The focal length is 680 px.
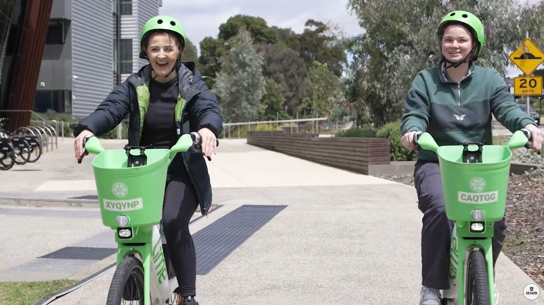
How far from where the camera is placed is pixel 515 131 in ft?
11.2

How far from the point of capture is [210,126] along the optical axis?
3.34 meters

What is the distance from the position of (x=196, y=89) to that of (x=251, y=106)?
41.9 meters

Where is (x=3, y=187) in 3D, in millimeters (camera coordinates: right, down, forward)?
(-5181, 679, 13078)

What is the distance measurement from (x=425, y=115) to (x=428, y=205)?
48 centimetres

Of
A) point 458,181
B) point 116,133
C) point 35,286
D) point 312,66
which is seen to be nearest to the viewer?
point 458,181

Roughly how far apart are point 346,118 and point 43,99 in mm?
23156

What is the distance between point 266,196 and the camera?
11.3 metres

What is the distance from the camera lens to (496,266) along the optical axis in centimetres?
575

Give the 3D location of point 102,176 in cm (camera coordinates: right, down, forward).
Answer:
(-72, 10, 289)

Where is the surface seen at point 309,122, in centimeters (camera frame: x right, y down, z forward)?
(237, -186, 4259)

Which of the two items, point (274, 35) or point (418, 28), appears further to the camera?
point (274, 35)

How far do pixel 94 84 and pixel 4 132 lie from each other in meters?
26.8

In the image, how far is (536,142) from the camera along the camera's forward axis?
129 inches

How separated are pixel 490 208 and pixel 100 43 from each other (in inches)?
1751

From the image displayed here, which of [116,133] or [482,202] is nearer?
[482,202]

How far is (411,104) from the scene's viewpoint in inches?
145

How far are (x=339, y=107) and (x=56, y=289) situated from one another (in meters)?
20.2

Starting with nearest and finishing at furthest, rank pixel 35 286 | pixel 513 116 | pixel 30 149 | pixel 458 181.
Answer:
pixel 458 181 → pixel 513 116 → pixel 35 286 → pixel 30 149

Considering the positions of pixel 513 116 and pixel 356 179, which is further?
pixel 356 179

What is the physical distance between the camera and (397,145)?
16281 mm

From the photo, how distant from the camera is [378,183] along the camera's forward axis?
1309 centimetres

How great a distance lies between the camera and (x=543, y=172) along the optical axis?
1122 centimetres
